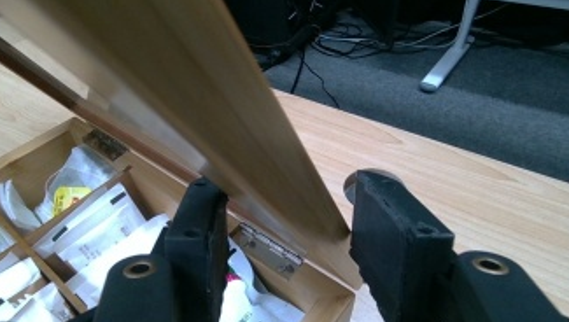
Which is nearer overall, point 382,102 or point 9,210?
point 9,210

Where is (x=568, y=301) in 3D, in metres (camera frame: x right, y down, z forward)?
(0.172, 0.086, 0.239)

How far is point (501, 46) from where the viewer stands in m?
1.83

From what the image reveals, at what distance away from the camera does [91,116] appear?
25.1 centimetres

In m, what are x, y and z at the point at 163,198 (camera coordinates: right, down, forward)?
(-0.070, 0.022, 0.216)

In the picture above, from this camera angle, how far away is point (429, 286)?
74 mm

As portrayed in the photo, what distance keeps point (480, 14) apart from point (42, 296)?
6.724 feet

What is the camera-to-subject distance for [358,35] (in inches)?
76.18

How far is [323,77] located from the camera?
1.67 meters

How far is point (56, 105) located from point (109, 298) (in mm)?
427

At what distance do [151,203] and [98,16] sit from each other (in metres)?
0.21

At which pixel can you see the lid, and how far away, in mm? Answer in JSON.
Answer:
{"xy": [151, 51], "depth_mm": 41}

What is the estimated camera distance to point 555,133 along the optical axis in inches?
53.83

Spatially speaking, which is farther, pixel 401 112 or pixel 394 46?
pixel 394 46

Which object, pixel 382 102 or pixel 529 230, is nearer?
pixel 529 230

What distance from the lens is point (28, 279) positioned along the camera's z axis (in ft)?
0.59

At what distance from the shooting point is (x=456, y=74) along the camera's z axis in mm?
1661
